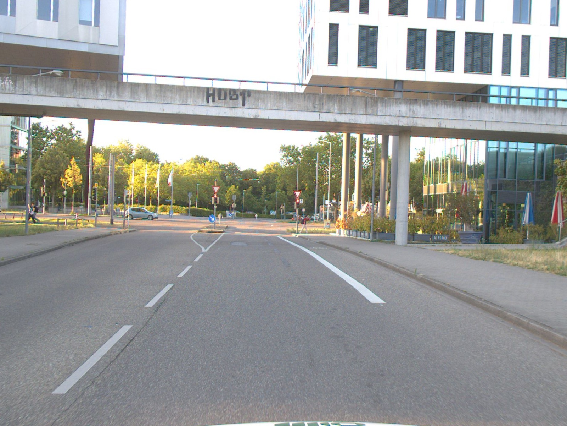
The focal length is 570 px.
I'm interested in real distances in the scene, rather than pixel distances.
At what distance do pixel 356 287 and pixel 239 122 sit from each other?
18.2 m

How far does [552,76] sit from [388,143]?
12878 millimetres

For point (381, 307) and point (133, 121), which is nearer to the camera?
point (381, 307)

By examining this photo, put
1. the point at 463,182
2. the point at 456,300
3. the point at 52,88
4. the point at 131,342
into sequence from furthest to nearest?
the point at 463,182 → the point at 52,88 → the point at 456,300 → the point at 131,342

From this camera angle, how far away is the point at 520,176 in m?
45.0

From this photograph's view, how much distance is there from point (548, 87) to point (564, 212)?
10.8 meters

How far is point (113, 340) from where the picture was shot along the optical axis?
6.72 m

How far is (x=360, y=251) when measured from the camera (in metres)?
21.4

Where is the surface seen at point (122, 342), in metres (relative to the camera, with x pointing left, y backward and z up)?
(1.86, -6.61, -1.42)

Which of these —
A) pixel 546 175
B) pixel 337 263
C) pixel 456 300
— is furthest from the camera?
pixel 546 175

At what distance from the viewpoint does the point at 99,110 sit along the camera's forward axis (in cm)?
2689

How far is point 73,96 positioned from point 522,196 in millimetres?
29735

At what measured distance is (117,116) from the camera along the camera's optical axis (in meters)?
28.3

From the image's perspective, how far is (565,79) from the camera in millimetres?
39796

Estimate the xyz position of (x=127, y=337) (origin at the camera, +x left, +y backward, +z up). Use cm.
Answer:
(187, -690, -142)

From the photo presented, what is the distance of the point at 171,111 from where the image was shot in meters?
26.6

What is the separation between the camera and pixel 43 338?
6.83m

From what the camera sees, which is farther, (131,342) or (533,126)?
(533,126)

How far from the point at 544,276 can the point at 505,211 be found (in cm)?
3672

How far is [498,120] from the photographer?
89.3ft

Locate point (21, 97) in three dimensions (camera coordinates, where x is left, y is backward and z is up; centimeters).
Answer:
(1188, -2607, 500)

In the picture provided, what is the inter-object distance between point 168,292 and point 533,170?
38.8 metres
